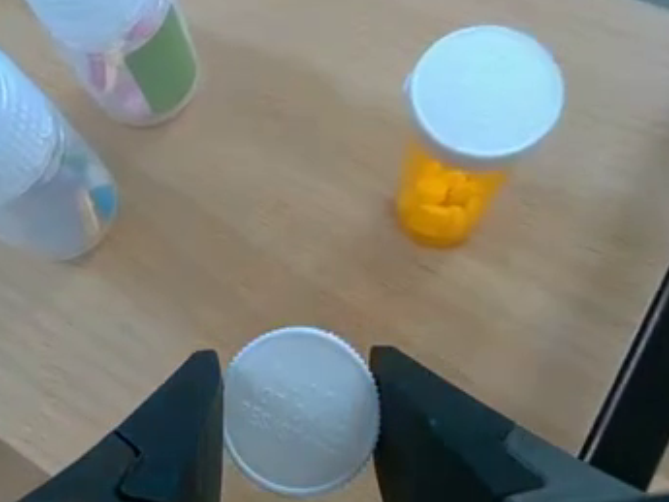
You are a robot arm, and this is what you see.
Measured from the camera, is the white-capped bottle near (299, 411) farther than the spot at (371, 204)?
no
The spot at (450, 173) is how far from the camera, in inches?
5.4
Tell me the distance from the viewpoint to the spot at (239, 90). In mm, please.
185
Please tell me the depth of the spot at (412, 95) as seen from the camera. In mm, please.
117
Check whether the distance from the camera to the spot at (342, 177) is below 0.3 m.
yes
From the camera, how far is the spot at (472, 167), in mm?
116
